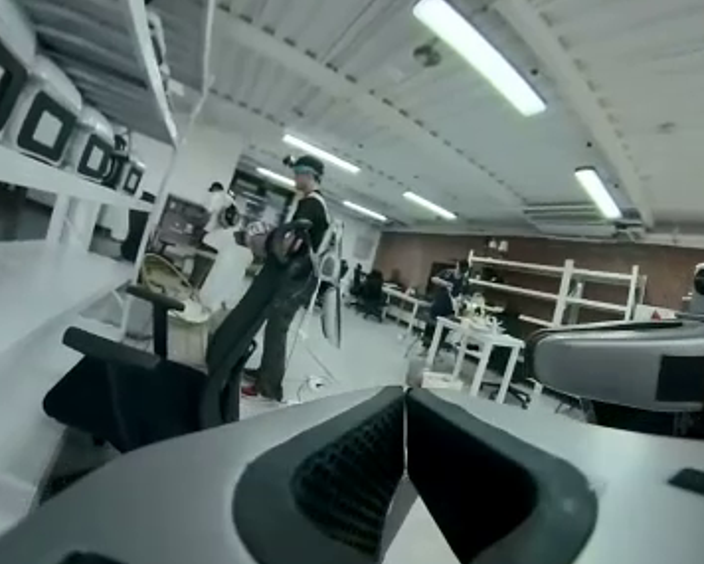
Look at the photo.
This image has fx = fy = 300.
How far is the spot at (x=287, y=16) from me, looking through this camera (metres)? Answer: Around 2.045 metres.
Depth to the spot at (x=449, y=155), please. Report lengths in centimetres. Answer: Approximately 350.8 centimetres.
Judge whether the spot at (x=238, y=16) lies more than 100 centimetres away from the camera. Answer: Yep
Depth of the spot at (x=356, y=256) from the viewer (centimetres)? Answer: Close to 552.8 centimetres.
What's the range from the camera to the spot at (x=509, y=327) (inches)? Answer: The spot at (x=509, y=327) sits about 132.7 inches away.
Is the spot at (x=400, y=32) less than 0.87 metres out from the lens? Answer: Nope
